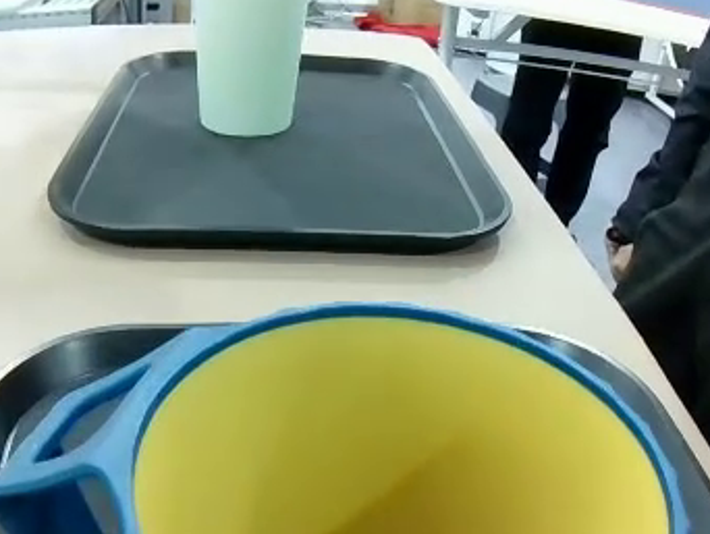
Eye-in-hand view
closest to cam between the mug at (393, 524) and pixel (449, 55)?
mug at (393, 524)
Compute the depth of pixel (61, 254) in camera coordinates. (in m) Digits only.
0.371
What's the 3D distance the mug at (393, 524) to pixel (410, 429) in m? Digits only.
0.023
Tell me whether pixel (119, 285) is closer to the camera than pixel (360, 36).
Yes.
